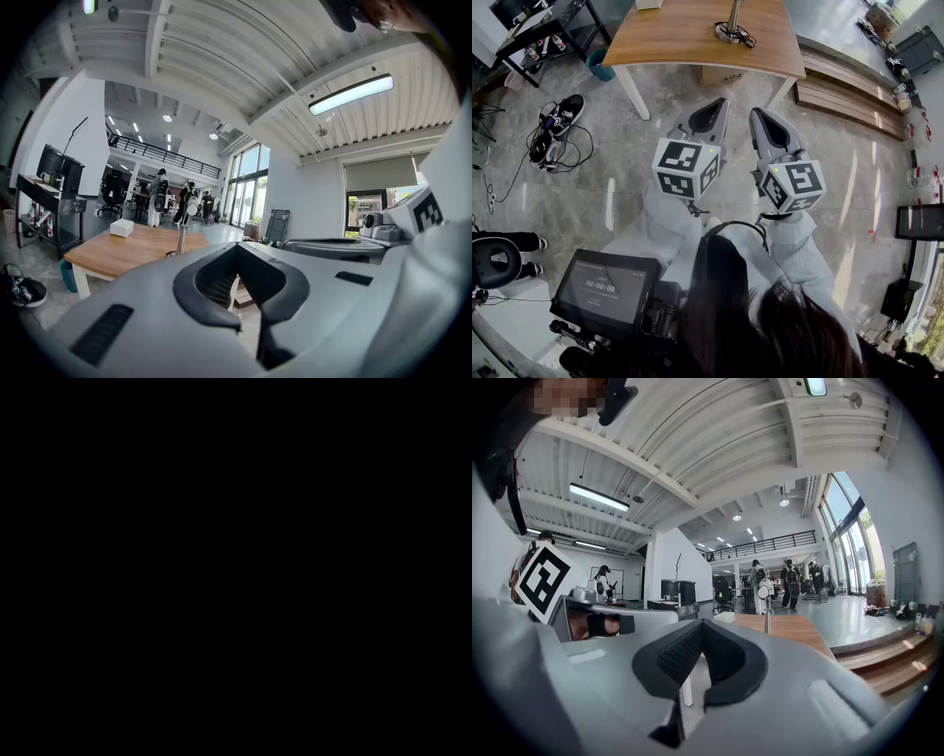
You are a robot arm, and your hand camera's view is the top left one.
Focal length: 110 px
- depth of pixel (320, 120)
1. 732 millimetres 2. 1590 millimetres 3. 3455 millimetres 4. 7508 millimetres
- 2
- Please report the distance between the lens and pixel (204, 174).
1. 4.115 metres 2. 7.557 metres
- 2
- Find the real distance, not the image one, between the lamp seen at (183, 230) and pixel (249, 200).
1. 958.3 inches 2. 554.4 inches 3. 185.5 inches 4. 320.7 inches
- 3
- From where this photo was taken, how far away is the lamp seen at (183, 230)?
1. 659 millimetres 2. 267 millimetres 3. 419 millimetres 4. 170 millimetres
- 1
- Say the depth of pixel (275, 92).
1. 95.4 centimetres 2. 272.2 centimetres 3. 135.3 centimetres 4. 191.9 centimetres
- 3
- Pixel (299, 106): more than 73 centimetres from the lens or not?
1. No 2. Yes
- 2
